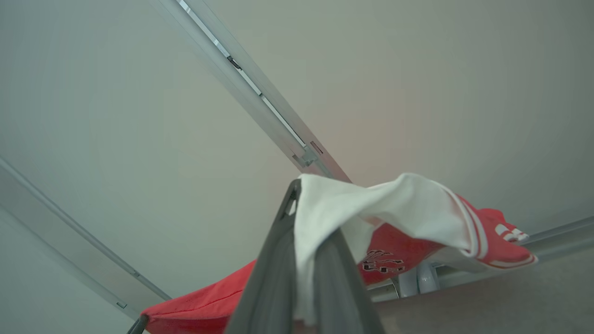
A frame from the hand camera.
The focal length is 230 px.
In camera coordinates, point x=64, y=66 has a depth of 526 mm.
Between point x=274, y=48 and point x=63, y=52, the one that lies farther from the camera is point x=63, y=52.
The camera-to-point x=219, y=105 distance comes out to 494 mm.
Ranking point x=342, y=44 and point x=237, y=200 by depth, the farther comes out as point x=237, y=200.
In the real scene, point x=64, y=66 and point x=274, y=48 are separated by 535 mm, point to point.
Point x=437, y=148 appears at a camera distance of 430 mm.
